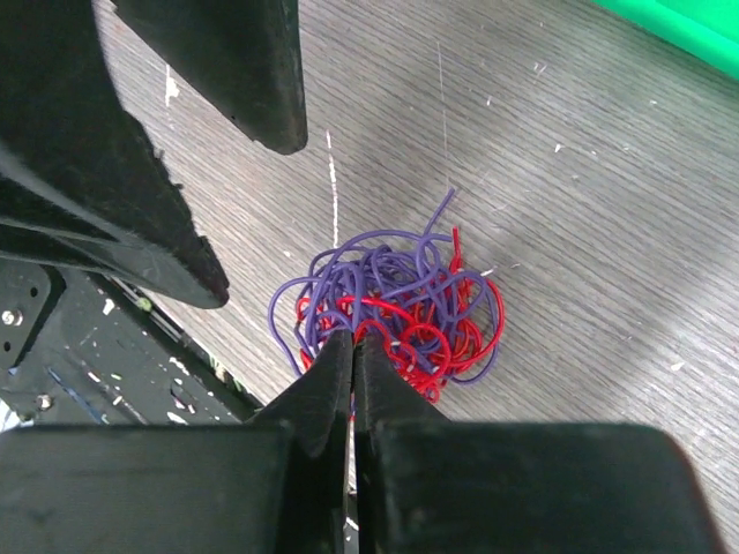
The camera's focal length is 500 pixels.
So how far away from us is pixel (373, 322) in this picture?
16.5 cm
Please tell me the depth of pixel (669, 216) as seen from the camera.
18.9 cm
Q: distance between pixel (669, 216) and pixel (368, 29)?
15.0 cm
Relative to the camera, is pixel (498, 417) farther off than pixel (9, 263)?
no
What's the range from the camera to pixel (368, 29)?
22.9 cm
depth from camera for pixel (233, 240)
25.2 cm
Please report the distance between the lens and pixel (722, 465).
18.3 cm
